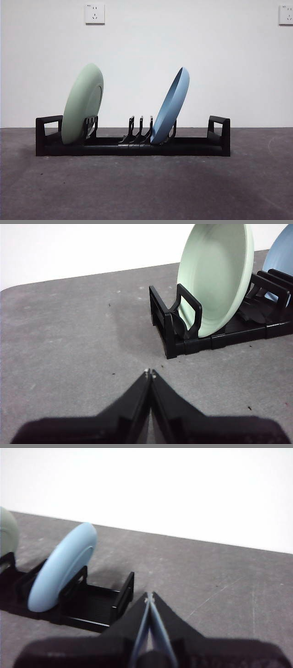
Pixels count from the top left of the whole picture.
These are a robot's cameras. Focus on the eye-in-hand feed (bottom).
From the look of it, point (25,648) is 5.4 centimetres from the camera.
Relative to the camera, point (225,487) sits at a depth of 72.0 centimetres.
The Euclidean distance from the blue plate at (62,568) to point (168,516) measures 54.3 centimetres.
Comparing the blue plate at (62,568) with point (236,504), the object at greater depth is point (236,504).
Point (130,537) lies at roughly 77.9 centimetres from the camera.
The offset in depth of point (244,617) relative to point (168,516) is -33.3 centimetres.
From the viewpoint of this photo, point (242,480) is 70.1 centimetres away.
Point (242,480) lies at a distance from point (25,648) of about 78.6 centimetres.
